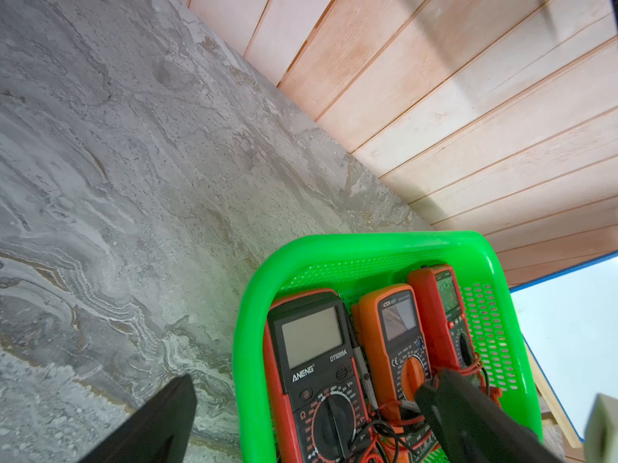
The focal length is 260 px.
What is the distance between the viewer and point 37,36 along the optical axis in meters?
0.199

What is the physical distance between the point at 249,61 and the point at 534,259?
0.566 m

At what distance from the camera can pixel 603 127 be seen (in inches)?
10.93

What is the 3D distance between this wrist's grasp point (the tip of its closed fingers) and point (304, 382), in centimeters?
12.8

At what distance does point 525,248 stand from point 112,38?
62.8 centimetres

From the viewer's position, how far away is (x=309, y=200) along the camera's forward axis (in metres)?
0.306

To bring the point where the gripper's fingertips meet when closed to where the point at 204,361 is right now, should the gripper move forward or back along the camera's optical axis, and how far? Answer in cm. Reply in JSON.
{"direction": "forward", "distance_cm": 11.3}

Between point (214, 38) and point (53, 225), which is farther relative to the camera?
point (214, 38)

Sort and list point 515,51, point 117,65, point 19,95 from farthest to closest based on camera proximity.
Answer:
point 515,51 → point 117,65 → point 19,95

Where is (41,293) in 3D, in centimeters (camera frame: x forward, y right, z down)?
(16.6, -16.7, 3.6)

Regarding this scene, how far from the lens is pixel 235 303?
0.231 m

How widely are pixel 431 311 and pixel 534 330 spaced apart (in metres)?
0.184

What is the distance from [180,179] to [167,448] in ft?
0.645

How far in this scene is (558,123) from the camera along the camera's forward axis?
286 millimetres

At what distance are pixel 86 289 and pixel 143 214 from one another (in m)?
0.061

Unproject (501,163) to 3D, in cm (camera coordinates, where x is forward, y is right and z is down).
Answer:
(34.1, 25.8, -8.6)

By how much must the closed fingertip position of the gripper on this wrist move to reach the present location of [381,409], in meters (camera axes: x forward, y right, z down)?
(0.149, 0.067, 0.108)

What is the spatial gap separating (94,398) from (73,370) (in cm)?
2.1

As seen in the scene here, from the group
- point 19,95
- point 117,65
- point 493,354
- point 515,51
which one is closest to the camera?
point 19,95

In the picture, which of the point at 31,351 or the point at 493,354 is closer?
the point at 31,351

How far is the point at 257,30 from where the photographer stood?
289 millimetres

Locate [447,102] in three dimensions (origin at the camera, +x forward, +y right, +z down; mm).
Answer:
(300, 161, -140)

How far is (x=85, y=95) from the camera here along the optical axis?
207mm

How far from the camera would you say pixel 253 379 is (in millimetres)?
133

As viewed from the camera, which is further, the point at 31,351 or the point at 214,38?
the point at 214,38

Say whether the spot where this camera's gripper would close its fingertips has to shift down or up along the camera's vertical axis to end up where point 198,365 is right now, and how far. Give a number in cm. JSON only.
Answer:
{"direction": "down", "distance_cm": 4.6}

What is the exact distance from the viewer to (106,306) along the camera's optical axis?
182 mm
